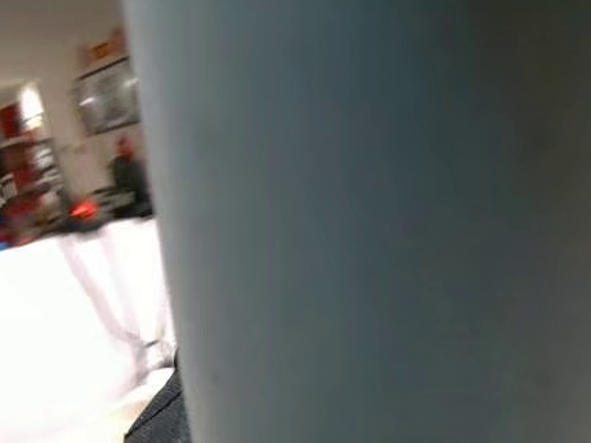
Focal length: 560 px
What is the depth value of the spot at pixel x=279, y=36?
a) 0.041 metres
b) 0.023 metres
a
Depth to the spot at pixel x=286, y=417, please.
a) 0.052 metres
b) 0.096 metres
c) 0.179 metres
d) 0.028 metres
a
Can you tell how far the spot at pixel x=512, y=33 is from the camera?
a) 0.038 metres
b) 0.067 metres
a
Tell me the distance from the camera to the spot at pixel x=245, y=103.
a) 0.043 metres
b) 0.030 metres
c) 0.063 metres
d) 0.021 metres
a
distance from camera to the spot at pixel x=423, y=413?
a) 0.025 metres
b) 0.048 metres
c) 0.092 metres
b
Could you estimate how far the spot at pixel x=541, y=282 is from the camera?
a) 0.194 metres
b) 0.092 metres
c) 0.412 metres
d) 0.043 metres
d
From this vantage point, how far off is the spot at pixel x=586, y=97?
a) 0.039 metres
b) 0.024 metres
a
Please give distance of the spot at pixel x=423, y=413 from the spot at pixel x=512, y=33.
0.032 metres.
